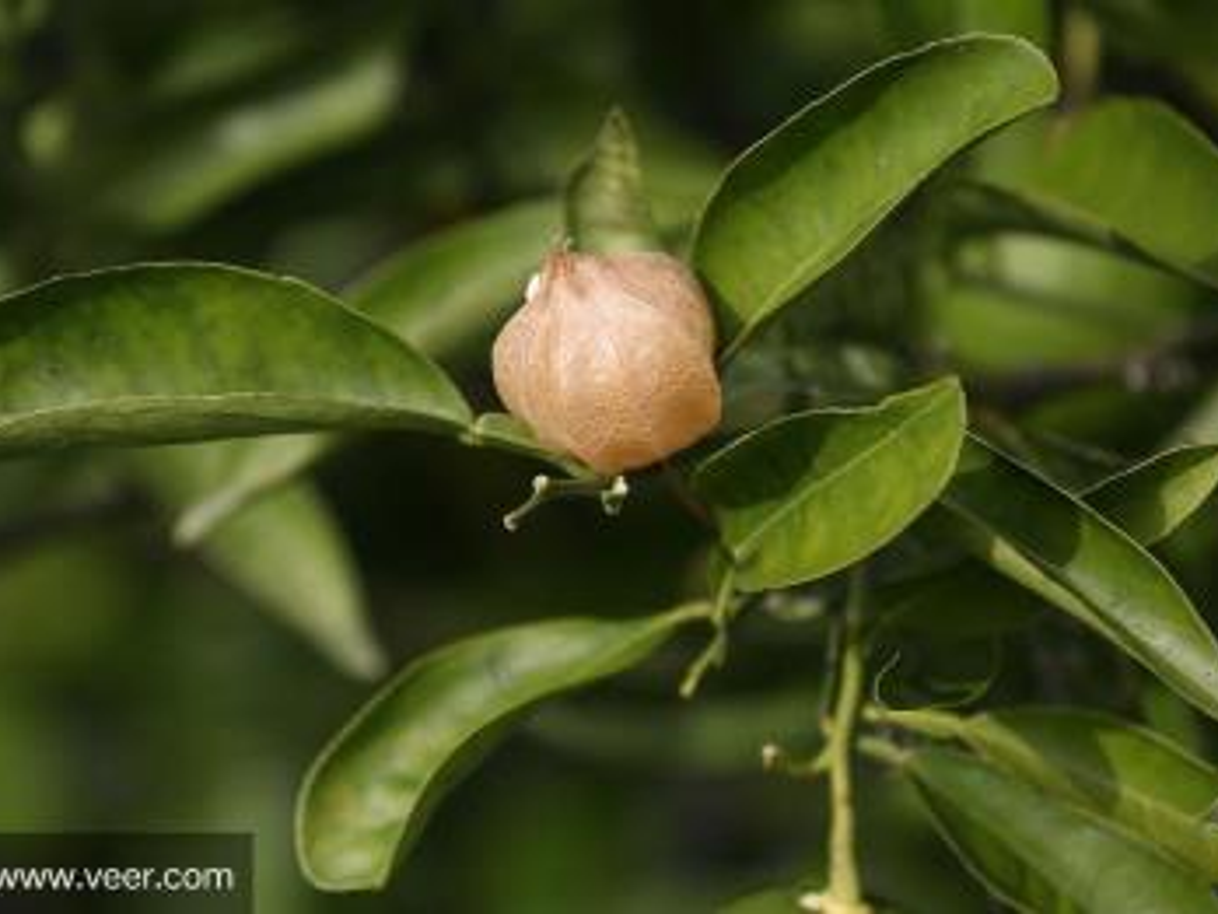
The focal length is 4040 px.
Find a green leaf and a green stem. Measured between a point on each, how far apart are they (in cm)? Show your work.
Green leaf: at (103, 376), depth: about 42.5 cm
Green stem: at (845, 758), depth: about 44.4 cm
Difference across the image: about 9.0 cm
Depth difference = 44.4 - 42.5 = 1.9 cm
Straight-line distance = sqrt(difference across the image^2 + depth difference^2) = sqrt(9.0^2 + 1.9^2) = 9.2 cm
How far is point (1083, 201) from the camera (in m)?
0.482
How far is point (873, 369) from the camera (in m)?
0.473
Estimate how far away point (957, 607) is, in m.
0.439
